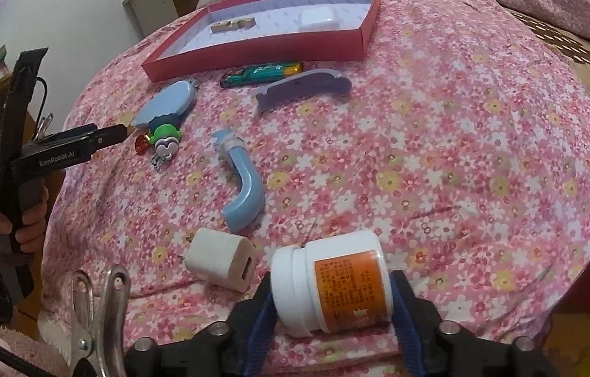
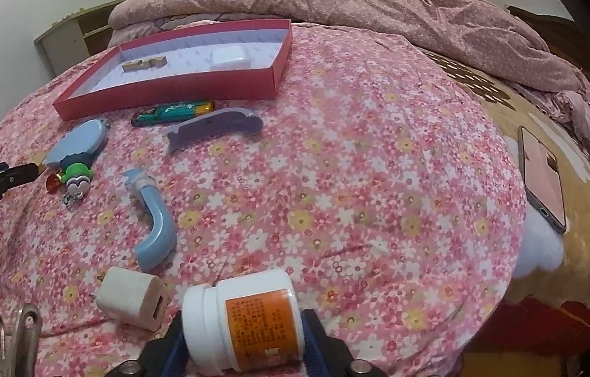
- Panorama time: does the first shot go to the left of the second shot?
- yes
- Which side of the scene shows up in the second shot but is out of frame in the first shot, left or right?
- right
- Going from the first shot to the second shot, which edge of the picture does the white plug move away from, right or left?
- right
